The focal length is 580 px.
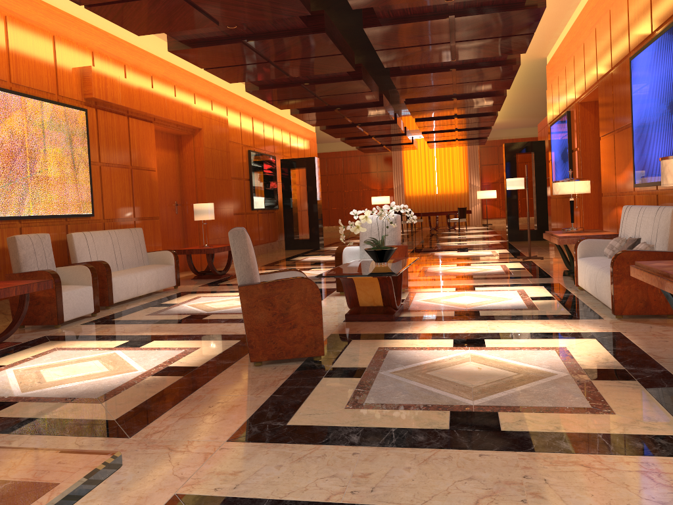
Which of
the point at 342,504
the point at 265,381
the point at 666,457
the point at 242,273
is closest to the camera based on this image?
the point at 342,504

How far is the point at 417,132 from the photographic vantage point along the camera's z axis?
2524 centimetres

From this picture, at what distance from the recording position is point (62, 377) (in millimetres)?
4020

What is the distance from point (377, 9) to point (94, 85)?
13.0 feet

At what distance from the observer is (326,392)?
339 cm

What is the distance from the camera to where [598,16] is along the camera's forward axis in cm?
817

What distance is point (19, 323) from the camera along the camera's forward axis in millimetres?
5316

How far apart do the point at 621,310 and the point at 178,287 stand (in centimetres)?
624

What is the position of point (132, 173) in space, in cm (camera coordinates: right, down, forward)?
(-315, -86, 899)

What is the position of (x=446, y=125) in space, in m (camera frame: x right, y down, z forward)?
(3.17, -2.97, 16.77)

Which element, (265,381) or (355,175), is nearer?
(265,381)

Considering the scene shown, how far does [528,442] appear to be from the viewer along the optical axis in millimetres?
2557

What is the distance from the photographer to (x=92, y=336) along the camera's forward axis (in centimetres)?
539

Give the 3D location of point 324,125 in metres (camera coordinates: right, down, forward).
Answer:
(-0.30, -2.74, 15.38)

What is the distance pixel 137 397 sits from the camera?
3489 millimetres

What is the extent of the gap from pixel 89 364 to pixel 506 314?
11.8 ft

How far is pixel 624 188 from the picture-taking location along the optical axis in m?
7.16

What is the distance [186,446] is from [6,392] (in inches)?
68.5

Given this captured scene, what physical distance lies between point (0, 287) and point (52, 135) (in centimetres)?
275

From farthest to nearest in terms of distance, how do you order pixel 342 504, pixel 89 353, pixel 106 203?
pixel 106 203, pixel 89 353, pixel 342 504

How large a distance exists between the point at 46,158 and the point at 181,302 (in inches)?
94.0

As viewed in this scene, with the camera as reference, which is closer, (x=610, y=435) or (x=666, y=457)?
(x=666, y=457)

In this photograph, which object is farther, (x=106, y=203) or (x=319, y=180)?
(x=319, y=180)
